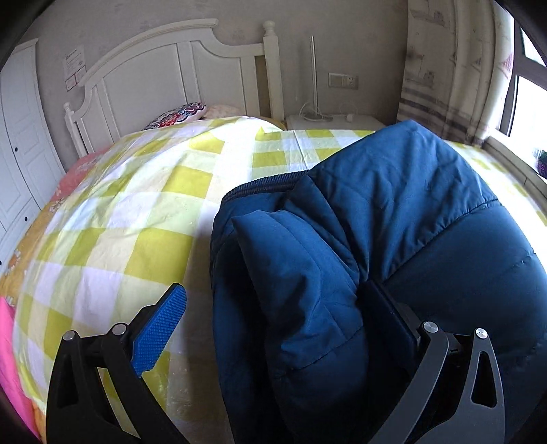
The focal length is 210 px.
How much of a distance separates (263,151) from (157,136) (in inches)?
8.48

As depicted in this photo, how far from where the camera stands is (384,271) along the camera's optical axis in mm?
104

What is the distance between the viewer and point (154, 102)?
0.913 metres

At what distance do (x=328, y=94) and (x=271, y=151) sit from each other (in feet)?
2.919

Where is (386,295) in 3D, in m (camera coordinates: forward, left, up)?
(0.084, -0.051, -0.032)

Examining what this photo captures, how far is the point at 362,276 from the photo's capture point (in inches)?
4.16

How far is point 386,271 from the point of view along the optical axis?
10.4 centimetres

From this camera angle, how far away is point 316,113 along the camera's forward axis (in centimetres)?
100.4

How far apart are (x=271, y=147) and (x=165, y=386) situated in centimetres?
37.5

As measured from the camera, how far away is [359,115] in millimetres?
1028

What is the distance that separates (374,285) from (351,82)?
1204 millimetres

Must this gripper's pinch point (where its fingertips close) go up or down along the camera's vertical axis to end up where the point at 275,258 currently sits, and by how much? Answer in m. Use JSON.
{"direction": "up", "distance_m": 0.021}

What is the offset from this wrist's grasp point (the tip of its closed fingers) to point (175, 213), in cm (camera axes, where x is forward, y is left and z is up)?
(7.0, 10.3, 4.7)

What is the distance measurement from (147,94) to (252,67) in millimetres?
629

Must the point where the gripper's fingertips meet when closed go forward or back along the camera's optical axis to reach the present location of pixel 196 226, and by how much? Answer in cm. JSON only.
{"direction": "forward", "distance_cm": 7.4}

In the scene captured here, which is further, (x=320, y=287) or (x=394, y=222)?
(x=394, y=222)

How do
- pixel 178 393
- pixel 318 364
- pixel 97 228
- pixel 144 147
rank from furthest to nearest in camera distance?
1. pixel 144 147
2. pixel 97 228
3. pixel 178 393
4. pixel 318 364

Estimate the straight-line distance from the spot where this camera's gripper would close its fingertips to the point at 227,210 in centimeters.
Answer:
6.8

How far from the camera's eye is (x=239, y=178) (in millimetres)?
287

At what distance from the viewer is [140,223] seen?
189 mm

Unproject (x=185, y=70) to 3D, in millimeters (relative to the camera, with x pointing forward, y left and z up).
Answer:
(814, 477, 821)

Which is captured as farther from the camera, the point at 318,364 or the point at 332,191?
the point at 332,191

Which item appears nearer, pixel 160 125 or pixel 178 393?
pixel 178 393

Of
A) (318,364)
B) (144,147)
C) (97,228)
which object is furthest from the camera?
(144,147)

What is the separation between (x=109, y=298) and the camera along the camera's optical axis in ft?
0.436

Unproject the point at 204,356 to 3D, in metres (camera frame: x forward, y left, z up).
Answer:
(0.132, 0.054, -0.099)

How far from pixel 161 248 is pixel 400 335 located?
19.4 centimetres
